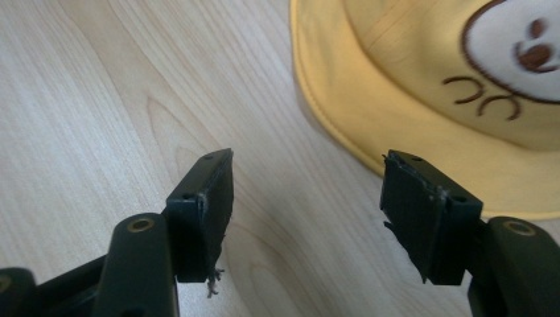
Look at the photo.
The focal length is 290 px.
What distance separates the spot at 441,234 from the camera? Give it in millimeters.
70
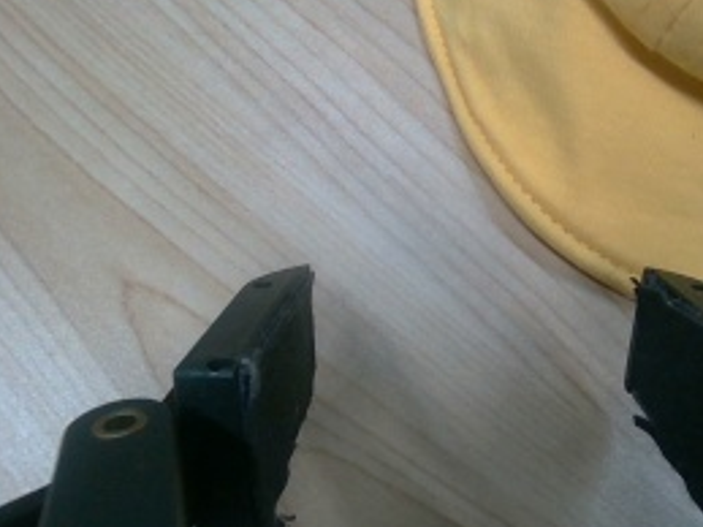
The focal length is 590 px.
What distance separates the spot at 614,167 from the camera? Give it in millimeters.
110
